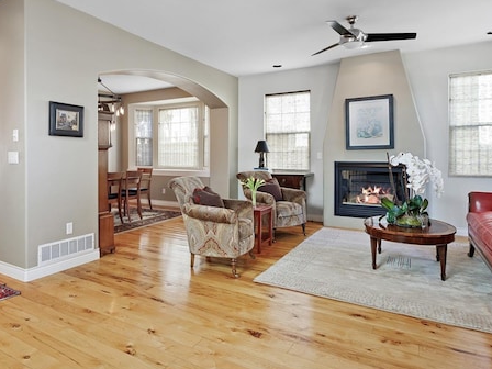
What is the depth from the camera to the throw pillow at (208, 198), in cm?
385.0
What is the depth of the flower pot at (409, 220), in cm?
343.9
